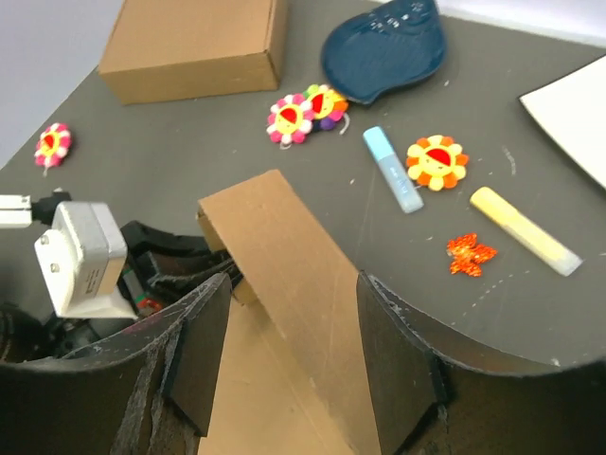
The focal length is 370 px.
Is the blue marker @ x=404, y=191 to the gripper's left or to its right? right
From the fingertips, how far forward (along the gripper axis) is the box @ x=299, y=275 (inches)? 1.8 inches
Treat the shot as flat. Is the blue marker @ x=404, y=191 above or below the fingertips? above
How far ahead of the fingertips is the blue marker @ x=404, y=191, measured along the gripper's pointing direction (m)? 0.218 metres
